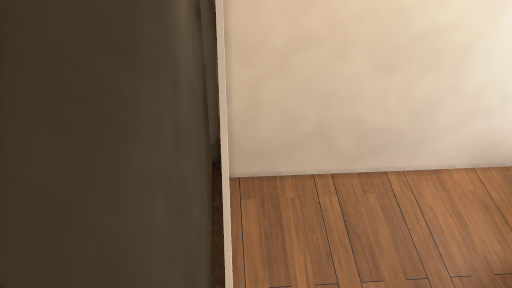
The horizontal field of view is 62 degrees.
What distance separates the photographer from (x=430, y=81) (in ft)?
8.147

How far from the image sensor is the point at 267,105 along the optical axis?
2.519 meters

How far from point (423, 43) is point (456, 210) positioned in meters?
1.158

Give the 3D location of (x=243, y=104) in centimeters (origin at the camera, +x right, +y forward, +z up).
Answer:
(-7.4, 250.1, 23.4)

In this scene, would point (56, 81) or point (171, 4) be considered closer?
point (56, 81)

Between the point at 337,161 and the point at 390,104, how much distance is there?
548 millimetres

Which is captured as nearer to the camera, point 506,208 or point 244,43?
point 244,43

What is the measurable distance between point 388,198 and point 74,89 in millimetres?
2726

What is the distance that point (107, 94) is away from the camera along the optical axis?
430 millimetres

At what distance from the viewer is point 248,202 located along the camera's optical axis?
9.118 feet

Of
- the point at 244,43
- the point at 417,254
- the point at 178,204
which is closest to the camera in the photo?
the point at 178,204

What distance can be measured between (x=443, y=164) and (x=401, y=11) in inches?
51.79

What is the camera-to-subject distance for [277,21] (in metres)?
2.148

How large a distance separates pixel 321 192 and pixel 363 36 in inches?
43.02

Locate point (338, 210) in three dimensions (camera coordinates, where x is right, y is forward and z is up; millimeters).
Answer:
(536, 2746, -432)

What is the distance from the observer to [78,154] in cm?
34.1

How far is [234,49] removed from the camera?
7.355 ft

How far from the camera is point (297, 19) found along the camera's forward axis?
214.9 centimetres

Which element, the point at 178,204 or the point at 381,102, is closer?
the point at 178,204

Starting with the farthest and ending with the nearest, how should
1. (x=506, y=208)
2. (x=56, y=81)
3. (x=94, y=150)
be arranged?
(x=506, y=208)
(x=94, y=150)
(x=56, y=81)

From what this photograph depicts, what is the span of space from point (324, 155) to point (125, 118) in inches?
95.66

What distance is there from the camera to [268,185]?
288.9 cm

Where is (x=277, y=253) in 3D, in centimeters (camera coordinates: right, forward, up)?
(12.7, 250.6, -64.9)
